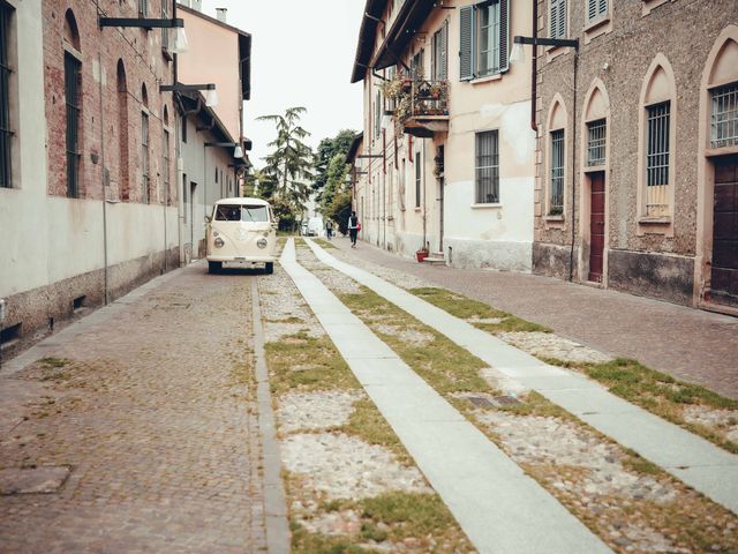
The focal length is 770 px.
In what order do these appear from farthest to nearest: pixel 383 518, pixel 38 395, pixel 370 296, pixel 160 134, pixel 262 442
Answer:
pixel 160 134, pixel 370 296, pixel 38 395, pixel 262 442, pixel 383 518

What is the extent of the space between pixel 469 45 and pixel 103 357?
49.7 ft

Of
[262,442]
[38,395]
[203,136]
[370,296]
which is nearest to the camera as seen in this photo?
[262,442]

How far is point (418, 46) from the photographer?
84.4 feet

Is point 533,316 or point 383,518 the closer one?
point 383,518

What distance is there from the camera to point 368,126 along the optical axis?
40.8 metres

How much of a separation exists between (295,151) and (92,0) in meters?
64.6

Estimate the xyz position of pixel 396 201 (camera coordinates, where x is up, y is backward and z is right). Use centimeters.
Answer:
(300, -3038, 108)

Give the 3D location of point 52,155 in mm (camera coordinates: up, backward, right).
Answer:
(1525, -9594, -3967)

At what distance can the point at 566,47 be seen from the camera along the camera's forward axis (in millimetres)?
16266

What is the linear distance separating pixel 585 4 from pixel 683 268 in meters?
6.27

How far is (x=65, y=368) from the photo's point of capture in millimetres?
7402

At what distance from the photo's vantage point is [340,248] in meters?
35.4

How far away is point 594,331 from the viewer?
9602 millimetres

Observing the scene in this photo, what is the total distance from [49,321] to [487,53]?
14.2 m

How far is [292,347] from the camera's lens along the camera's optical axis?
851 cm

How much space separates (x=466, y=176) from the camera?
812 inches

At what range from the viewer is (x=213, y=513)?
384cm

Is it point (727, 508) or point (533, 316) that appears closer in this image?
point (727, 508)

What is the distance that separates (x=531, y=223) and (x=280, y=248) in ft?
62.6

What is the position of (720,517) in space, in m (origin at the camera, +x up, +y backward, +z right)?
(-1.18, -3.77, 1.73)

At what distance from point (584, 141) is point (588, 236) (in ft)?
6.31

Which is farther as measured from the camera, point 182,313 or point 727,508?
point 182,313
